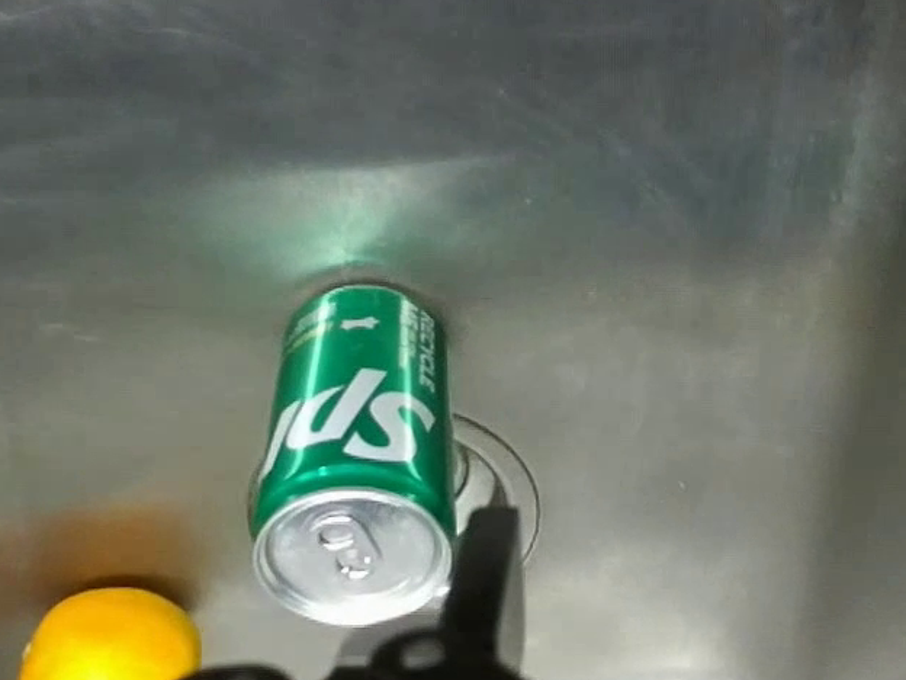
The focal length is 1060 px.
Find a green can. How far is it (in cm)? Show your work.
Pixel: (354, 490)
Edge pixels: (264, 455), (452, 455)
Apparent size = 452 − 264 = 188 px
Actual size ≈ 5.3 cm
Distance = focal length × actual size / apparent size = 1060 × 5.3 / 188 = 29.9 cm
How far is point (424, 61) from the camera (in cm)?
31.6
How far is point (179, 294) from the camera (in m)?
0.351
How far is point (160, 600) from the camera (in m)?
0.417
